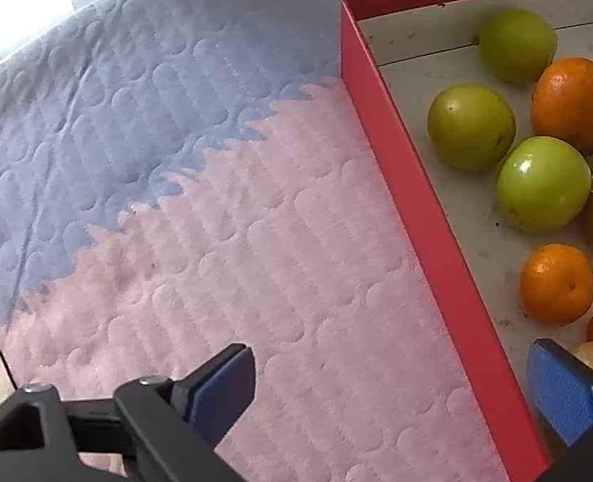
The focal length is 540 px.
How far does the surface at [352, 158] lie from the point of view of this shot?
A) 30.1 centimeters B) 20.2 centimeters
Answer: A
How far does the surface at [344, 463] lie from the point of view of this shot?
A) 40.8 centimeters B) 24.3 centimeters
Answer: B
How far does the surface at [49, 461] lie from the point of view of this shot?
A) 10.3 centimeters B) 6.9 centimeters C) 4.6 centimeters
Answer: B
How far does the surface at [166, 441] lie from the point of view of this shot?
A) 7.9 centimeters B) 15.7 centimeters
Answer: A
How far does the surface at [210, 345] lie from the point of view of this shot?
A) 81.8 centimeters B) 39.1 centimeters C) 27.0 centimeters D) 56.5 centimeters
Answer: C
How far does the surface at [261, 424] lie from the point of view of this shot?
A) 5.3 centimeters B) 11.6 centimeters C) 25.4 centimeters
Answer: C
